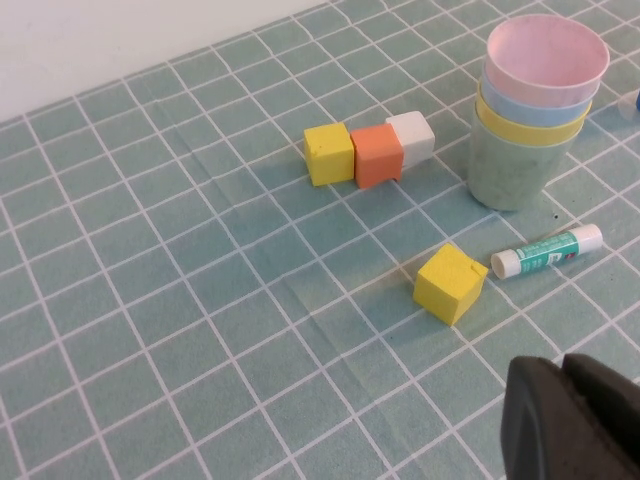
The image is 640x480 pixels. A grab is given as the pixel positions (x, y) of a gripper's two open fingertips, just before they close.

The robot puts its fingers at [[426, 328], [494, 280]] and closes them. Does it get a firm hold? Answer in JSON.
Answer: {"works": true}

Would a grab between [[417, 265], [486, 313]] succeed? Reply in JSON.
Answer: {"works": true}

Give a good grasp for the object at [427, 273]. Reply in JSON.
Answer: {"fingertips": [[414, 269], [481, 316]]}

